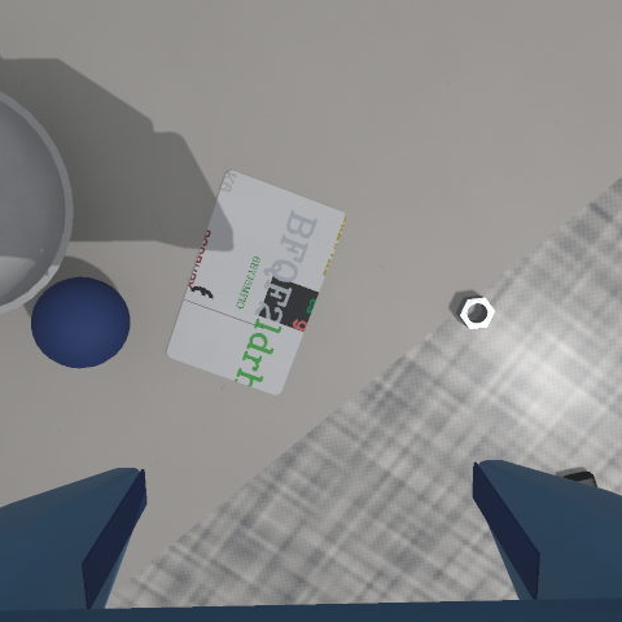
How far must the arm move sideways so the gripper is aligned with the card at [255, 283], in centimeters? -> Roughly 2.2cm left for the card at [255, 283].
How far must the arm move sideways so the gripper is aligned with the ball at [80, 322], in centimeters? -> Roughly 8.4cm left for the ball at [80, 322].
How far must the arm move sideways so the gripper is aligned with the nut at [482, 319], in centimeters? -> Roughly 7.5cm right for the nut at [482, 319].
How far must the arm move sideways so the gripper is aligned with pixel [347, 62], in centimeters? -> Roughly 1.7cm right for pixel [347, 62].
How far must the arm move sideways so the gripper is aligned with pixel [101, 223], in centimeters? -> Roughly 8.7cm left for pixel [101, 223].
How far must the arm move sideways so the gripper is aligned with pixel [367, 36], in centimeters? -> Roughly 2.4cm right for pixel [367, 36].
